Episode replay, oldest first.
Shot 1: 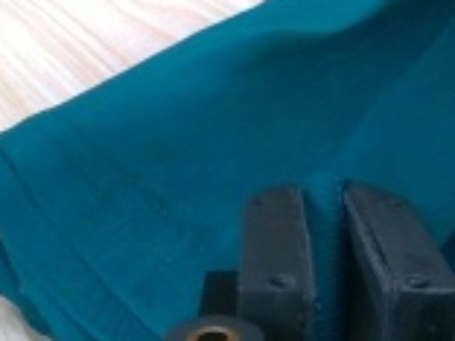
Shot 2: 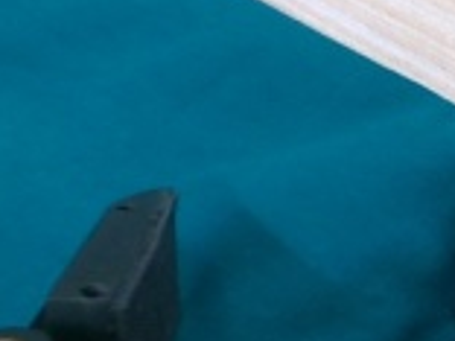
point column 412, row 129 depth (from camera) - 0.10 m
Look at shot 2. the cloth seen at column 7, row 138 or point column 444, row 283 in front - point column 444, row 283
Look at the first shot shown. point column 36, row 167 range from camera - 0.20 m
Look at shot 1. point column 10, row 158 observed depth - 0.21 m
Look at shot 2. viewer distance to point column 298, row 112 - 0.12 m
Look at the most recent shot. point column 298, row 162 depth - 0.11 m
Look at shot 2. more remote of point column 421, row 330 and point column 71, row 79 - point column 71, row 79
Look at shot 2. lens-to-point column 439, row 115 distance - 0.10 m
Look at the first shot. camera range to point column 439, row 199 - 0.13 m
